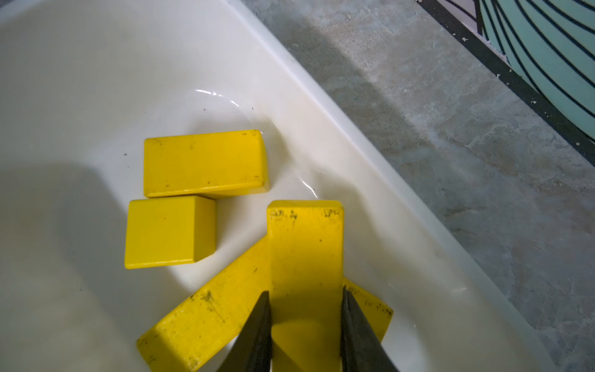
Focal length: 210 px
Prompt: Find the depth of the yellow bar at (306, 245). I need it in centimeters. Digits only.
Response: 8.1

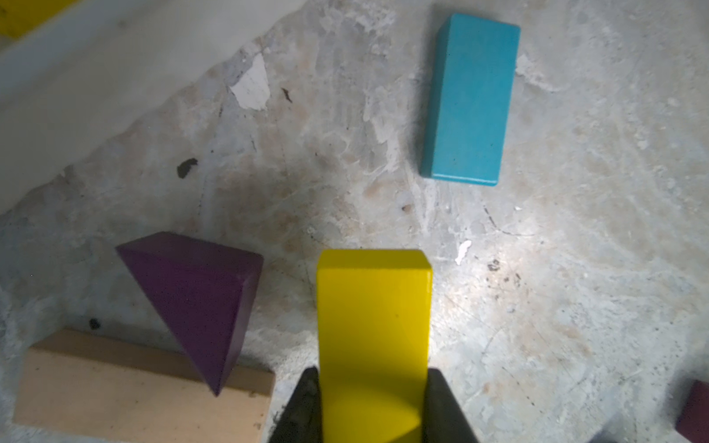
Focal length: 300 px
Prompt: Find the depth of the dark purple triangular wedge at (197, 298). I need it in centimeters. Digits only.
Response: 10.2

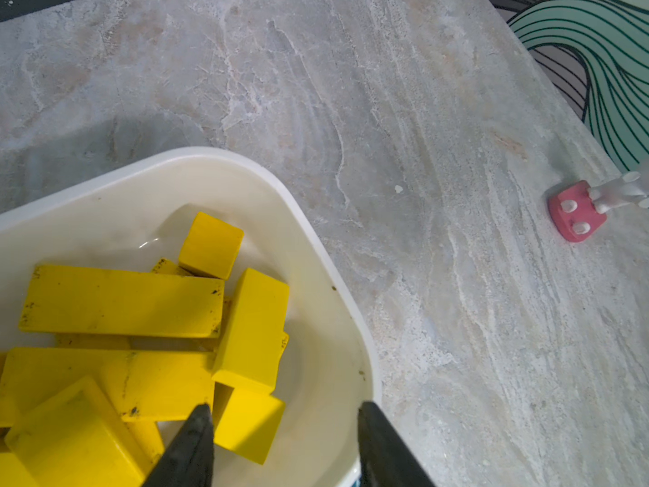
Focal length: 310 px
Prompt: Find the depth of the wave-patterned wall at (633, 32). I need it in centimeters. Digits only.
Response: 43.4

